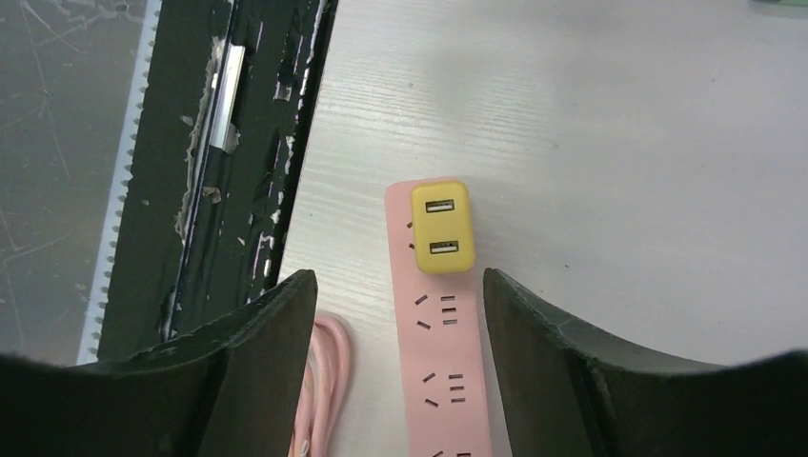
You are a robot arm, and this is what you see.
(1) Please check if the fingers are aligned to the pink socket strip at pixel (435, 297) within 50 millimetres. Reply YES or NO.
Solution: NO.
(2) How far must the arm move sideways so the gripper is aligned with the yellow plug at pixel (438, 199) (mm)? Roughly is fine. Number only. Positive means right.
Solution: +17
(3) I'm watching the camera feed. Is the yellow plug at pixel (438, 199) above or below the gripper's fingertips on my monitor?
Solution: Above.
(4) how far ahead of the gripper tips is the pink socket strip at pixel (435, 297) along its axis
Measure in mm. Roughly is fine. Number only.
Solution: 30
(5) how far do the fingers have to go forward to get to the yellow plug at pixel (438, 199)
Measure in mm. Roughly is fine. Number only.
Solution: 41
